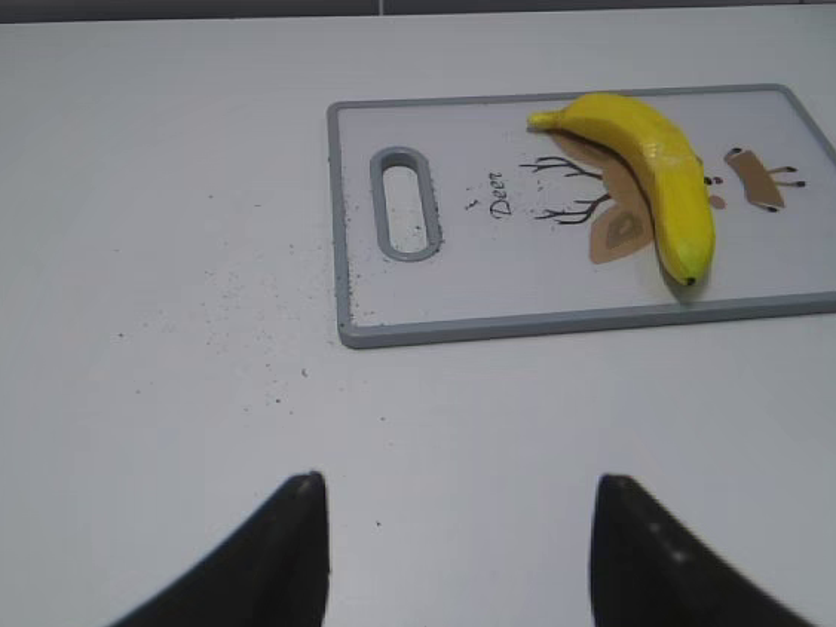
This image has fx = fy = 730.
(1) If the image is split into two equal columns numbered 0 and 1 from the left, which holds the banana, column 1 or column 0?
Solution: column 1
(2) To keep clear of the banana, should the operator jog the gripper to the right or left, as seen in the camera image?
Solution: left
